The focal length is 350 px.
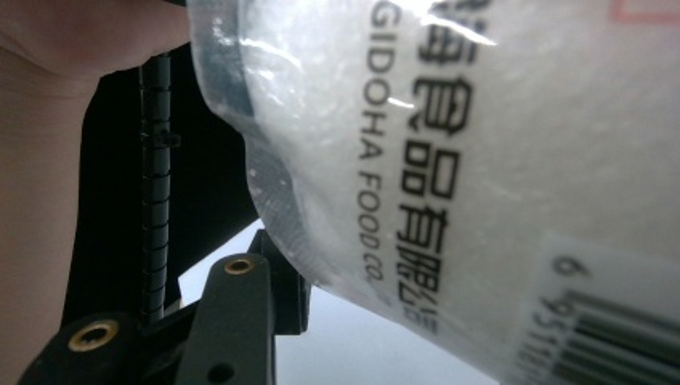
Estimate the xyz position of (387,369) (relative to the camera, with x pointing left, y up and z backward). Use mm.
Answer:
(-31, -114, -224)

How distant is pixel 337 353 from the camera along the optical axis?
0.809 feet

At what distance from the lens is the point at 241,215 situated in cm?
42.0

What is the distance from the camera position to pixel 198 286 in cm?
36.5

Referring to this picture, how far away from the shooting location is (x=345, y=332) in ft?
0.837

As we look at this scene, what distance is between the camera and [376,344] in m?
0.239

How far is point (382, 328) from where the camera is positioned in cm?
24.6

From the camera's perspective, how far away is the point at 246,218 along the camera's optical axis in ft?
1.351

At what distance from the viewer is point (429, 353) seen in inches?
8.65

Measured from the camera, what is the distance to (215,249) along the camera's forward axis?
39.5 cm
